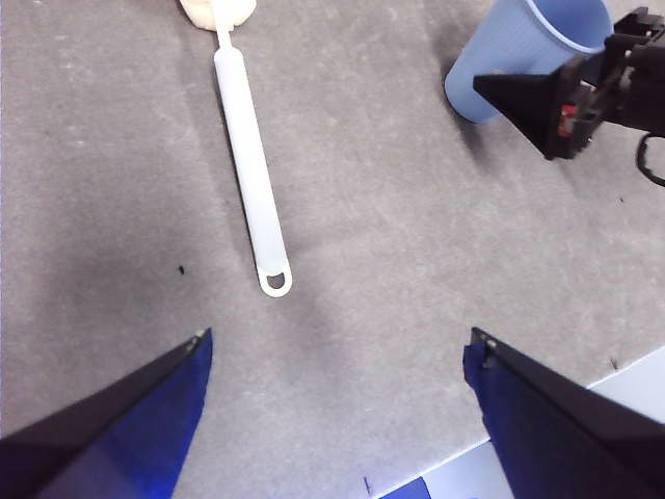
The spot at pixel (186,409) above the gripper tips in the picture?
No.
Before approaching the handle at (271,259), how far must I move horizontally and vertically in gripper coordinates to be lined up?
Left: 41 mm, down: 32 mm.
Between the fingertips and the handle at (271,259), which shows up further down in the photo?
The fingertips.
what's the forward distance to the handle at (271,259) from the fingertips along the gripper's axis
147 mm.
